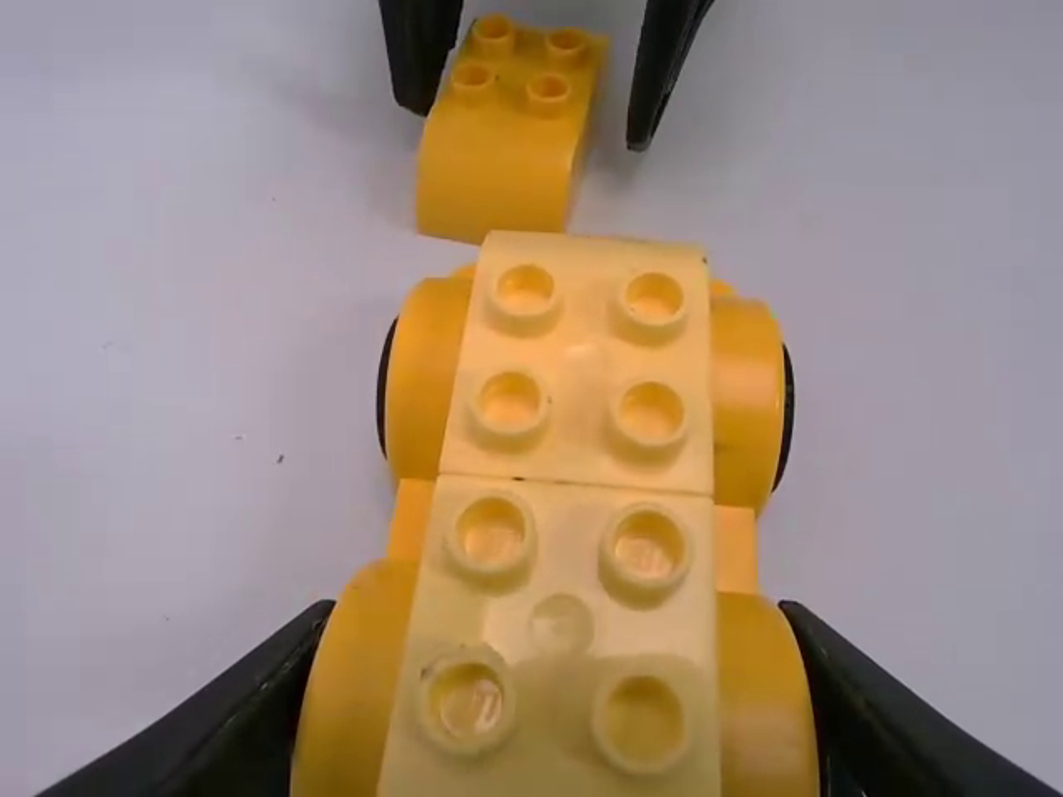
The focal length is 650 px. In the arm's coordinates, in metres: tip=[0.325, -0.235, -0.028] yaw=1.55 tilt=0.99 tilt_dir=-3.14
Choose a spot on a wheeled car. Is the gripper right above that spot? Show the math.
Wheeled car: at (572, 372)
Where the gripper would land: (549, 640)
Gap right in the image ≈ 0.005 m
Gap up in the image ≈ 0.026 m
Image right, in the arm's axes = (cos(yaw), sin(yaw)) = (cos(1.55), sin(1.55)) = (0.021, 1.000)
Image up, in the arm's axes = (-sin(yaw), cos(yaw)) = (-1.000, 0.021)
Move = gap right × image right + gap up × image up = 0.005 × (0.021, 1.000) + 0.026 × (-1.000, 0.021) = (-0.026, 0.006) m
Target = tip + move = (0.325, -0.235) + (-0.026, 0.006) = (0.299, -0.229) m
Length of the move = √((-0.026)² + 0.006²) = 0.027 m
Lined up (within 0.02 m)? 0.027 ≥ 0.02, so no
